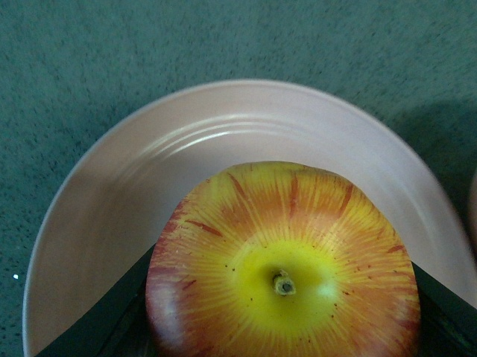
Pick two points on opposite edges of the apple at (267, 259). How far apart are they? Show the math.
Physical size: about 6.2 cm
Edge pixels: (151, 259), (409, 259)
Size in pixels = 409 - 151 = 258 px
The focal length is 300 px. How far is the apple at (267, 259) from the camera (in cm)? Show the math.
Depth = focal length * physical size / size in pixels = 300 * 6.2 / 258 = 7.2 cm
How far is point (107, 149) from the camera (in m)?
0.153
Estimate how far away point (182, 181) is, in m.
0.170
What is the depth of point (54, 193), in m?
0.171
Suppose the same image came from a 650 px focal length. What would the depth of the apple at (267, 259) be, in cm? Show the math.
Depth = focal length * physical size / size in pixels = 650 * 6.2 / 258 = 15.6 cm
